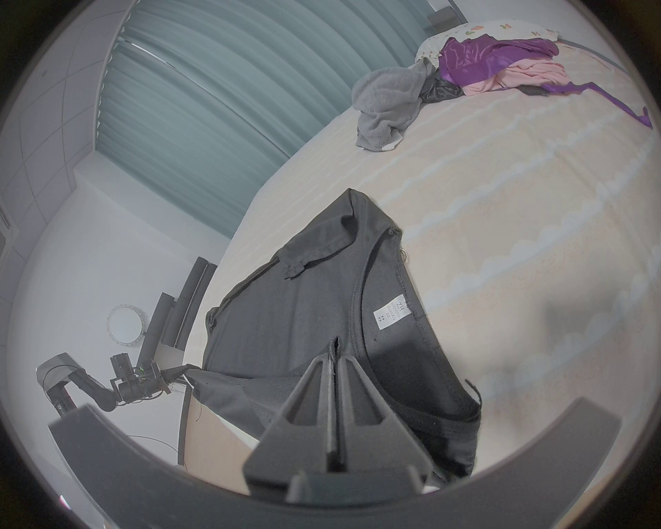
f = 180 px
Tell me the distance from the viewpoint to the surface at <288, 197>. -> about 575 mm
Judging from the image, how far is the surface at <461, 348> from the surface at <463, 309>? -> about 28 mm
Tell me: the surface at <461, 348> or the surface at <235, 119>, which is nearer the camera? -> the surface at <461, 348>
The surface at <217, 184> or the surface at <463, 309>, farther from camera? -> the surface at <217, 184>
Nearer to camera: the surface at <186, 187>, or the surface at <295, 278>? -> the surface at <295, 278>
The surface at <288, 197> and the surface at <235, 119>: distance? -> about 1355 mm
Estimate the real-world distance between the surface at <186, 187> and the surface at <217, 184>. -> about 469 mm
